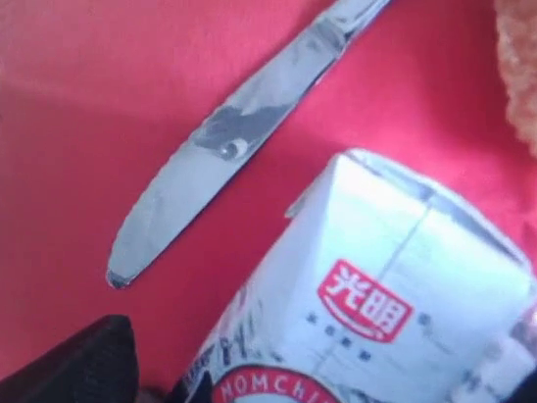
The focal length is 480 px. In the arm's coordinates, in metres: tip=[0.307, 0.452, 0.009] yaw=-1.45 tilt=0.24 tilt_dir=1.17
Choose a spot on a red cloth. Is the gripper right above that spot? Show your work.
Red cloth: at (110, 82)
Spot straight below the gripper: (317, 351)
Offset right in the image ≈ -0.067 m
Offset up in the image ≈ 0.065 m
Image right, in the arm's axes = (cos(yaw), sin(yaw)) = (cos(-1.45), sin(-1.45)) = (0.121, -0.993)
Image up, in the arm's axes = (-sin(yaw), cos(yaw)) = (0.993, 0.121)
Move = offset right × image right + offset up × image up = -0.067 × (0.121, -0.993) + 0.065 × (0.993, 0.121) = (0.056, 0.074) m
Target = tip + move = (0.307, 0.452) + (0.056, 0.074) = (0.363, 0.526) m
Distance to move = √(0.056² + 0.074²) = 0.093 m
Lined up (within 0.02 m)? 0.093 ≥ 0.02, so no
